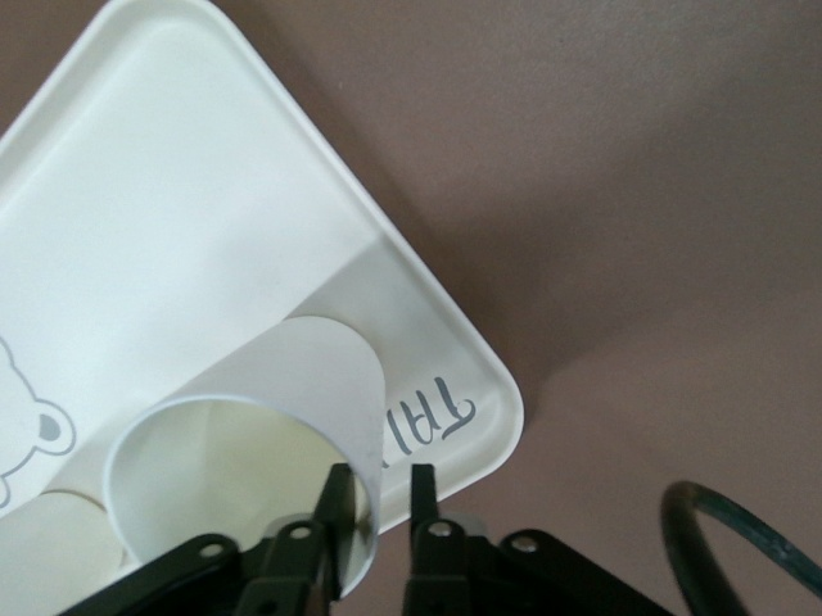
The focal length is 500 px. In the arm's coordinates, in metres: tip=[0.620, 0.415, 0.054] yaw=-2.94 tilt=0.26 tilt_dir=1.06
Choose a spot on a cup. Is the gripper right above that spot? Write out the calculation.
Cup: pixel (233, 456)
Where the gripper would land: (381, 490)
Offset right in the image ≈ -0.059 m
Offset up in the image ≈ -0.001 m
Image right, in the arm's axes = (cos(yaw), sin(yaw)) = (cos(-2.94), sin(-2.94)) = (-0.980, -0.200)
Image up, in the arm's axes = (-sin(yaw), cos(yaw)) = (0.200, -0.980)
Move = offset right * image right + offset up * image up = -0.059 * (-0.980, -0.200) + (-0.001) * (0.200, -0.980) = (0.058, 0.013) m
Goal = tip + move = (0.620, 0.415) + (0.058, 0.013) = (0.678, 0.428) m
Distance to move = sqrt(0.058^2 + 0.013^2) = 0.059 m
Lined up (within 0.02 m)? 0.059 >= 0.02, so no
